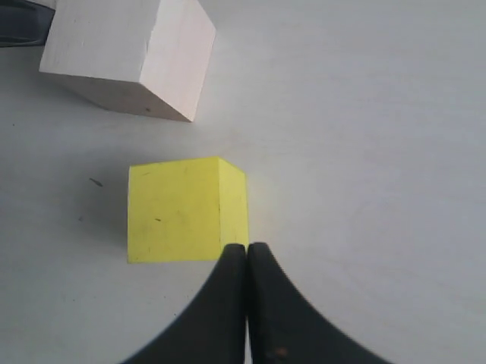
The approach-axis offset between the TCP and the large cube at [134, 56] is 13.4 centimeters.
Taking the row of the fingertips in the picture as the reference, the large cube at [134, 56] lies above it.
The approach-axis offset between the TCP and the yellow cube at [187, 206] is 9.6 centimeters.
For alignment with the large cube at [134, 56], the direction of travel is left.
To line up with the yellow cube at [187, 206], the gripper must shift left.
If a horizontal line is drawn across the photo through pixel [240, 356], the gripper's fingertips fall above it.
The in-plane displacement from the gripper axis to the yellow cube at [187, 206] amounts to 3.2 centimeters left and 2.4 centimeters down.
